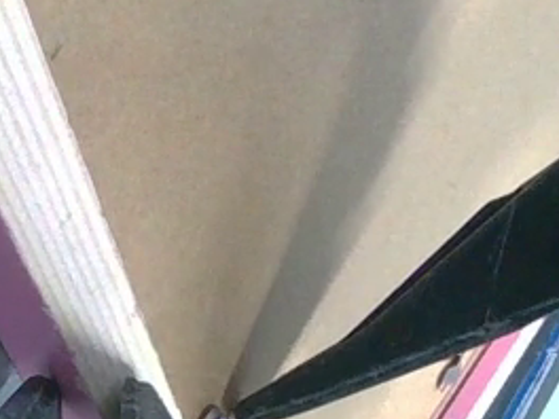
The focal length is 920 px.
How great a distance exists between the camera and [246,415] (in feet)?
0.624

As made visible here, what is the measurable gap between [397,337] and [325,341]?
0.213 feet

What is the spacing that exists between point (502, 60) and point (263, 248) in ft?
0.372

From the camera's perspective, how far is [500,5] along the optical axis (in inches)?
10.11

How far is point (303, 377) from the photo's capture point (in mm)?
177

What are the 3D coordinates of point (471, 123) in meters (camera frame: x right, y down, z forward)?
(0.051, -0.023, 0.265)

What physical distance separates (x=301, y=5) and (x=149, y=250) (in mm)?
54

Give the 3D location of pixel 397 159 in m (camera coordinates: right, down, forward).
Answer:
(0.027, -0.012, 0.231)

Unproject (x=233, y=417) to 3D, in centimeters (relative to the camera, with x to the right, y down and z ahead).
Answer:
(-1.0, 4.5, 19.6)

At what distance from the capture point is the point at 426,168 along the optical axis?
0.250 meters

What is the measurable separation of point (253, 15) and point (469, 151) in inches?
4.90

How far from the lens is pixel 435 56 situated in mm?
231

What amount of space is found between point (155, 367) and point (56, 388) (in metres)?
0.018

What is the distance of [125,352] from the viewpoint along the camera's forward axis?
138mm

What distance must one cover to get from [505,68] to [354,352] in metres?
0.131

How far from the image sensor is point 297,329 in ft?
0.705

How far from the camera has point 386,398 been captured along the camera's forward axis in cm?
28.0

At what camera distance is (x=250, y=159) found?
6.87 inches
